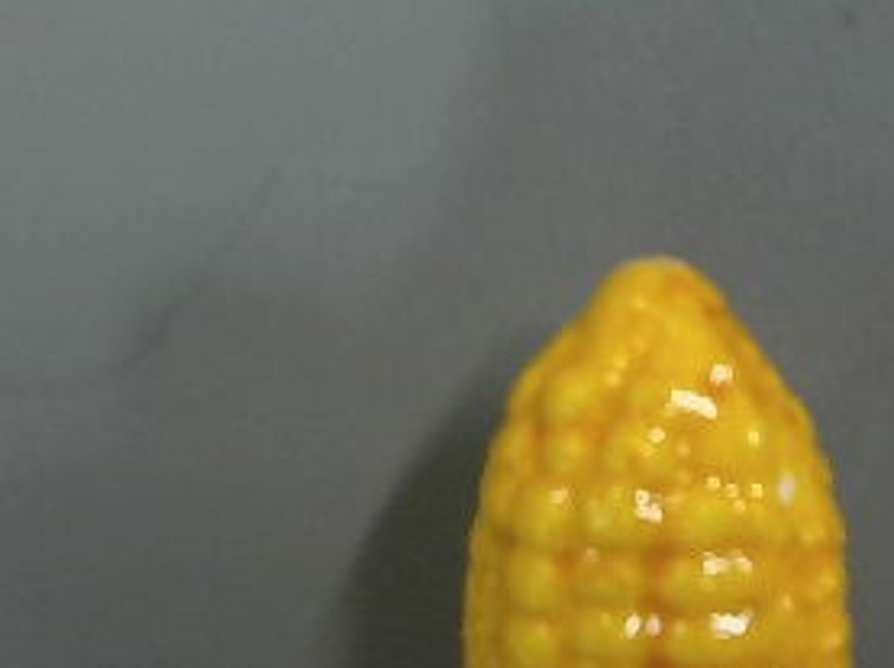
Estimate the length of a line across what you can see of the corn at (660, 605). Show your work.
Actual size ≈ 3.4 cm
Edge pixels: (466, 605), (843, 605)
Apparent size = 843 − 466 = 377 px
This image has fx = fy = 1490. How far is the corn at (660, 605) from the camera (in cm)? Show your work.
Depth = focal length × actual size / apparent size = 1490 × 3.4 / 377 = 13.4 cm
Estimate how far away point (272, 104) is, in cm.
17.1
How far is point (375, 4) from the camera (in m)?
0.170
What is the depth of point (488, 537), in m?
0.136
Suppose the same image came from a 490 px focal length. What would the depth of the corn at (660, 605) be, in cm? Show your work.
Depth = focal length × actual size / apparent size = 490 × 3.4 / 377 = 4.4 cm
